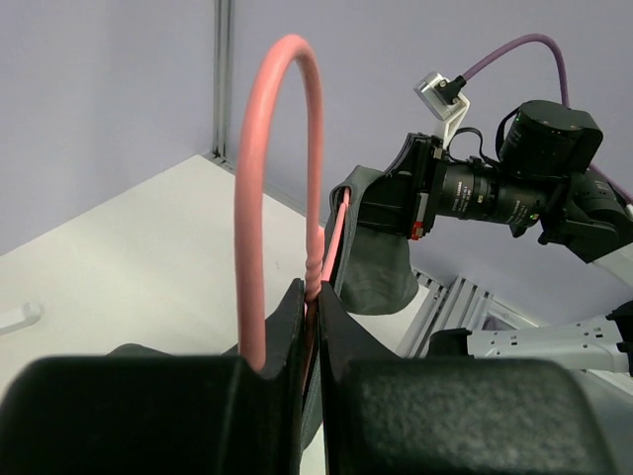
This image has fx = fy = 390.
Prompt: Point (115,78) or the shirt at (381,262): which one is farther away from the camera? Answer in JSON.
Response: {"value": "point (115,78)"}

Prompt: Tell me how far it is between point (115,78) and point (512,178). (Unit: centimetres) Roughly is fine. Answer in JSON.
Response: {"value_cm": 72}

Prompt: At what distance from the camera does point (190,66) appear? (Unit: centimetres) Roughly is fine. Answer in JSON.
Response: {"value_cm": 86}

Prompt: I'm trying to figure out how much farther back point (82,299) is than point (587,74). Any idea? (Unit: centimetres) Roughly is fine. Answer in JSON.
Response: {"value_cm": 10}

Prompt: Which is the more faraway one, point (89,89) or point (512,178)? Answer in JSON.
Response: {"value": "point (89,89)"}

Prompt: Range to point (10,203)? (Unit: centimetres) Roughly is fine. Answer in JSON.
Response: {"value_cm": 67}

